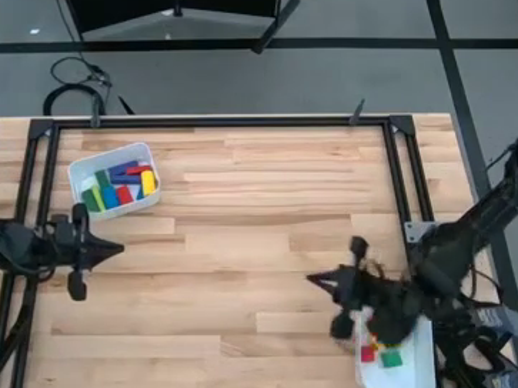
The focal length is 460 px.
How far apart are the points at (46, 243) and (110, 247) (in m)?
0.119
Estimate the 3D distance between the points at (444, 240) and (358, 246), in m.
0.205
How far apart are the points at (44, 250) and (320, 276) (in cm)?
51.7
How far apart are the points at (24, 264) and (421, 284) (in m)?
0.697
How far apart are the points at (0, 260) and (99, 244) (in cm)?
20.2
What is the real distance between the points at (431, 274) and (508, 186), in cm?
17.6
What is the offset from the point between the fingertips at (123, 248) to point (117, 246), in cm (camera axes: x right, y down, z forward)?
-1.0, -0.6, -0.6
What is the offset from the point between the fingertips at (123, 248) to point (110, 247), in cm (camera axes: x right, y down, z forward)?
-2.5, -0.3, -0.2
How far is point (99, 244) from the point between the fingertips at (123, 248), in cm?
4.7
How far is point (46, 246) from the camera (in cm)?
85.3
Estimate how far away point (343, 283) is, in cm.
75.5
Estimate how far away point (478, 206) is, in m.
0.820
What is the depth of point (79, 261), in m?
0.850
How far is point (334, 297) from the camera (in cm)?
81.0
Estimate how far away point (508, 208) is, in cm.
68.1
